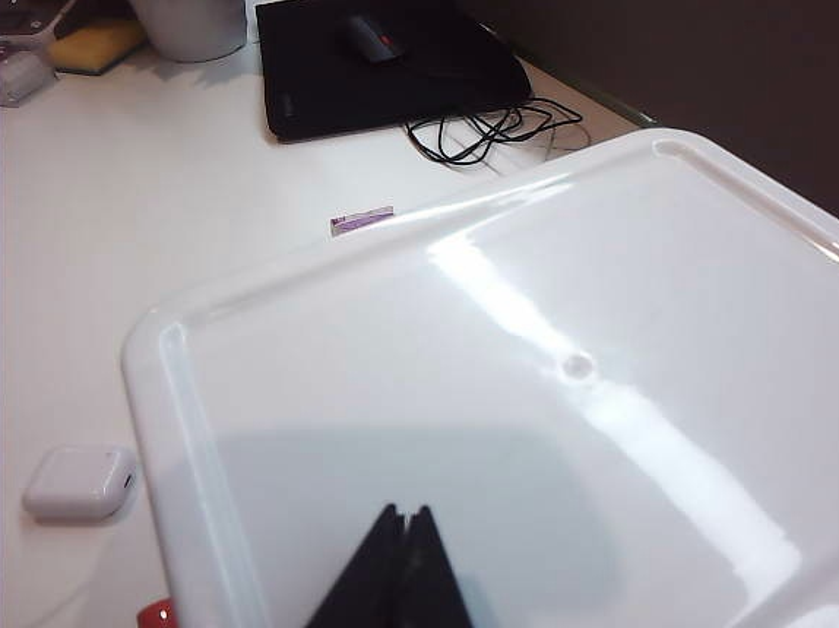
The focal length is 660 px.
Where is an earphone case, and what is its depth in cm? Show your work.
Location: (79, 484)
Edge pixels: (79, 447), (79, 523)
Apparent size = 523 - 447 = 76 px
Physical size ≈ 4.4 cm
Distance = focal length * physical size / apparent size = 660 * 4.4 / 76 = 38.2 cm
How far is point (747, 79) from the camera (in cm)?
53.9
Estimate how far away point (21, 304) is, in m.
0.525
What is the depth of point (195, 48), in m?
0.832
